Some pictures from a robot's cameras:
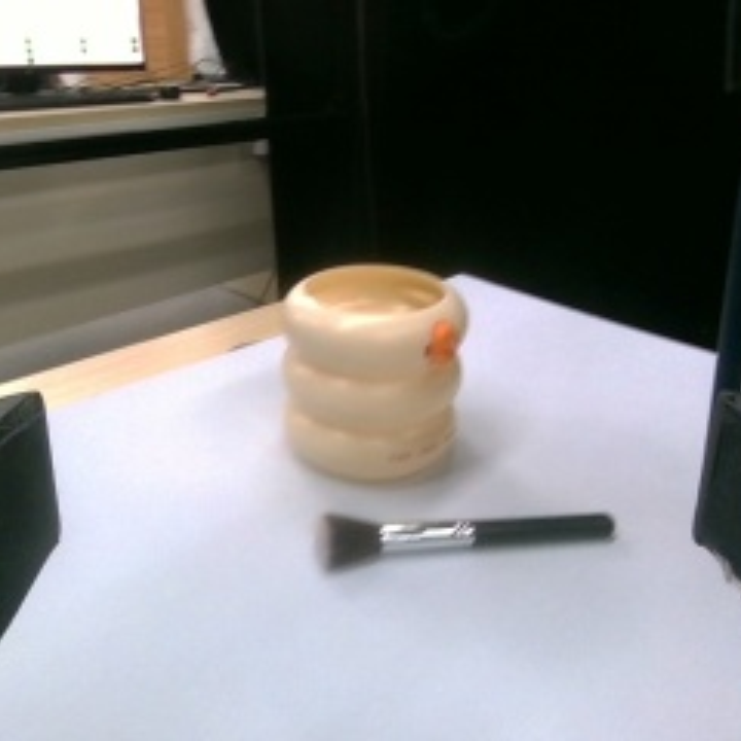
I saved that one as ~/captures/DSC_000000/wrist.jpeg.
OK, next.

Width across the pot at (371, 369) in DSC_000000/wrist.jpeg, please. Roughly 10 cm.
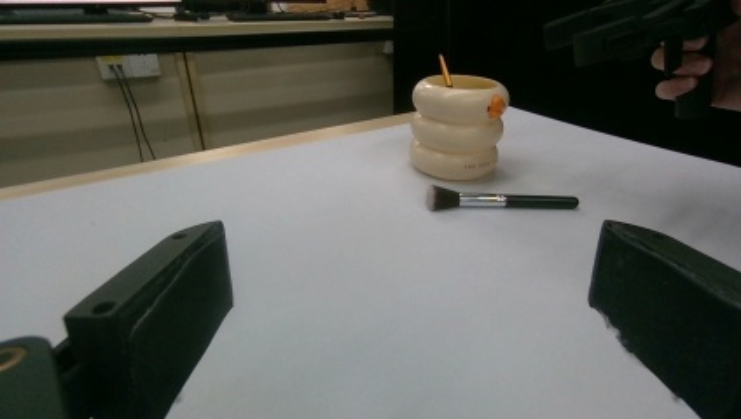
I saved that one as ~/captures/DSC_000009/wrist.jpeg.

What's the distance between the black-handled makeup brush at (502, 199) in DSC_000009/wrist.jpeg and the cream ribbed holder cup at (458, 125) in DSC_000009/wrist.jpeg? Just about 9 cm.
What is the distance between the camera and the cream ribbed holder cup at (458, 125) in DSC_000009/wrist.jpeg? Maybe 39 cm.
